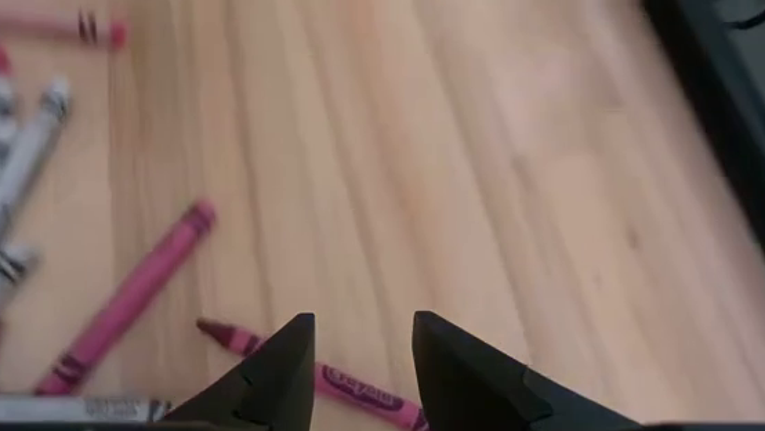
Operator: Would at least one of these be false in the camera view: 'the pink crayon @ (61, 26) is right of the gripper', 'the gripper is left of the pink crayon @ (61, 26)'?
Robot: Yes
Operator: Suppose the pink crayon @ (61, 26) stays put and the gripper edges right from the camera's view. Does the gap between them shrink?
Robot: No
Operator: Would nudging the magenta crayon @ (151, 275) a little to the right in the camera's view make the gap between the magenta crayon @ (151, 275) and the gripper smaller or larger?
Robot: Smaller
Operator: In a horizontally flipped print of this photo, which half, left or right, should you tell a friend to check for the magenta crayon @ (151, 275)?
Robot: Right
